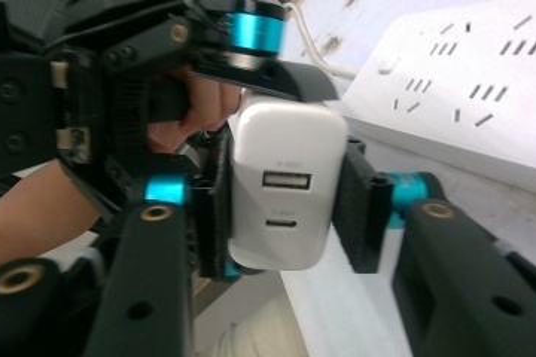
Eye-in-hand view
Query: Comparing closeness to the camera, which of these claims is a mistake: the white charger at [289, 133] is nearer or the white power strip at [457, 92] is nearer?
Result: the white power strip is nearer
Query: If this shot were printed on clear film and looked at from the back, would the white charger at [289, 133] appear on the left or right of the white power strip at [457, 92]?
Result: right
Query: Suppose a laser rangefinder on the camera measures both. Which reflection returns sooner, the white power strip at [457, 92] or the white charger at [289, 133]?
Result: the white charger
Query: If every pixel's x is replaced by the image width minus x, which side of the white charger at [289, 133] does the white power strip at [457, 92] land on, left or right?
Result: left
